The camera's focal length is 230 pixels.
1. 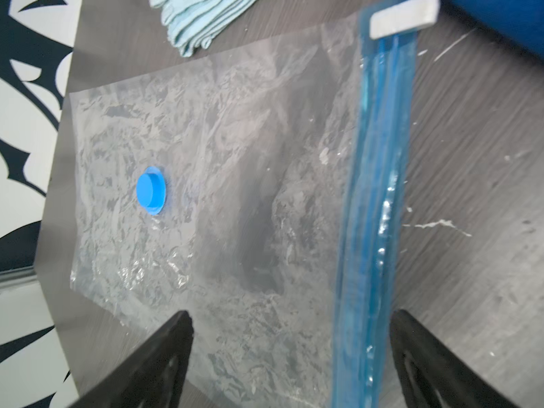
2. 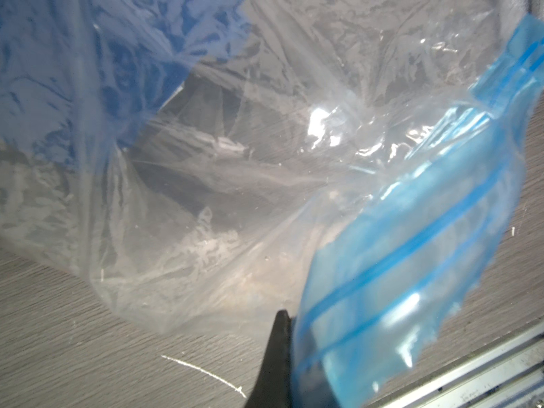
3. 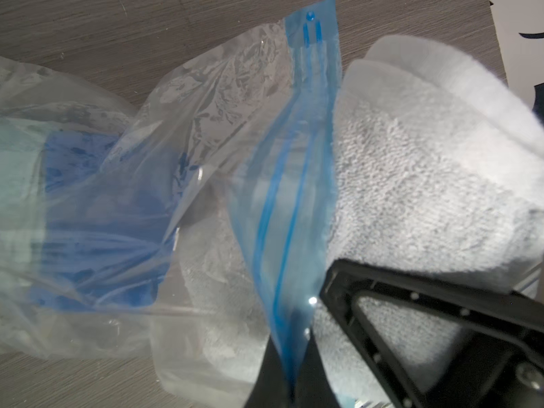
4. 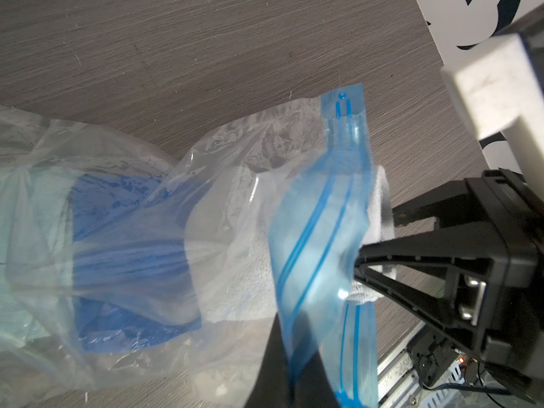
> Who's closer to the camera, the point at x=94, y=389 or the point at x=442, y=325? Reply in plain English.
Of the point at x=94, y=389 and the point at x=442, y=325, nearest the camera position is the point at x=442, y=325.
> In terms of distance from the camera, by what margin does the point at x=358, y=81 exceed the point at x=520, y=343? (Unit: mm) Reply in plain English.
The camera's distance to the point at x=358, y=81 is greater than its distance to the point at x=520, y=343 by 274 millimeters.
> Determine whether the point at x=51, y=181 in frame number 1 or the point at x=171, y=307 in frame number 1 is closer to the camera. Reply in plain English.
Depth-wise, of the point at x=51, y=181 in frame number 1 and the point at x=171, y=307 in frame number 1, the nearer is the point at x=171, y=307 in frame number 1.
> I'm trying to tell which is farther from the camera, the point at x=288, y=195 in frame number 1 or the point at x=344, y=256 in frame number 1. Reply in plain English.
As for the point at x=288, y=195 in frame number 1 and the point at x=344, y=256 in frame number 1, the farther away is the point at x=288, y=195 in frame number 1.
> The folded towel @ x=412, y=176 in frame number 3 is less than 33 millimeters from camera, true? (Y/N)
N.
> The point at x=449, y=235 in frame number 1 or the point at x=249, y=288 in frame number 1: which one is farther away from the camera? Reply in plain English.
From the camera's viewpoint, the farther of the point at x=449, y=235 in frame number 1 and the point at x=249, y=288 in frame number 1 is the point at x=249, y=288 in frame number 1.
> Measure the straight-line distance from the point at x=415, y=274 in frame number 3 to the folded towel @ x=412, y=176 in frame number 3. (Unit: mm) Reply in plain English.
A string stretched from the point at x=415, y=274 in frame number 3 to the folded towel @ x=412, y=176 in frame number 3 would measure 33 millimeters.
